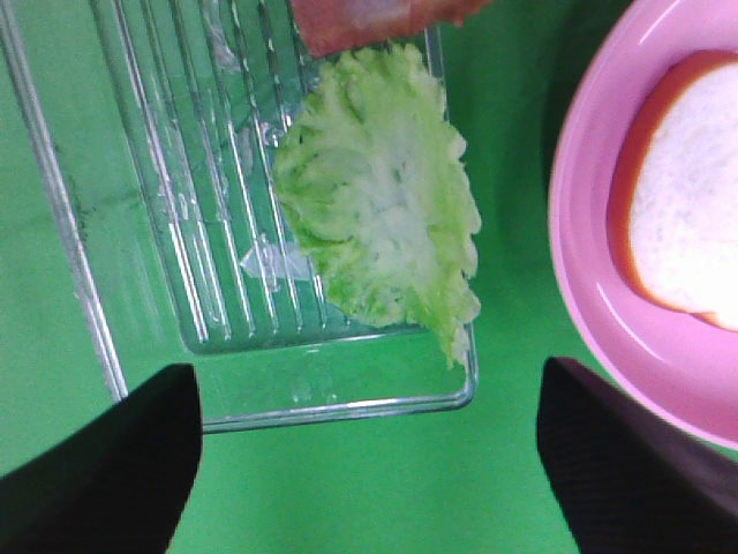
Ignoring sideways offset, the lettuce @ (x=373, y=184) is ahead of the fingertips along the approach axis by 11 centimetres.
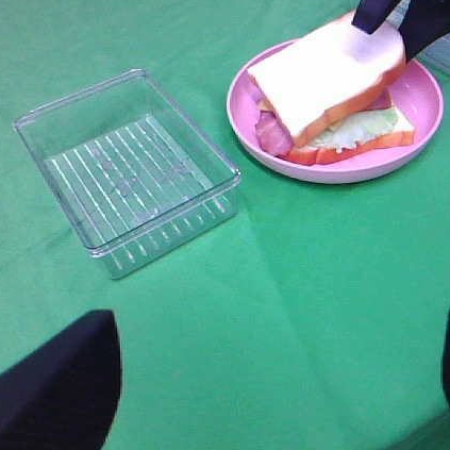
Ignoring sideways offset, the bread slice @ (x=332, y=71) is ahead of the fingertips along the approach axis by 39 centimetres.
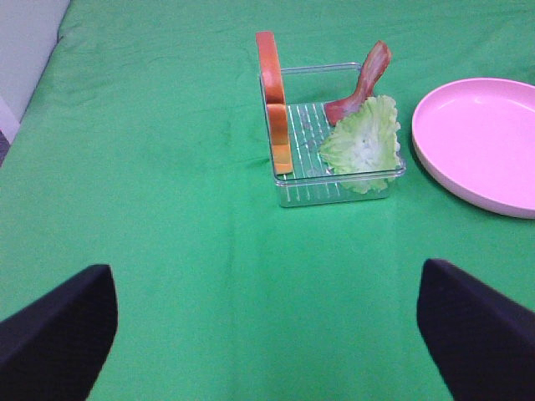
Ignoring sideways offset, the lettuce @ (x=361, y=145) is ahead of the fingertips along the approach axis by 36 centimetres.
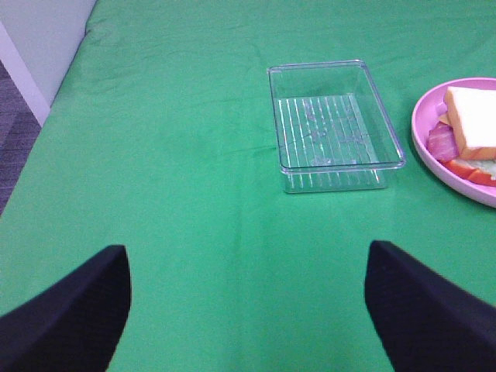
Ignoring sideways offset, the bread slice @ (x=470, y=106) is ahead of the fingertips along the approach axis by 33 centimetres.
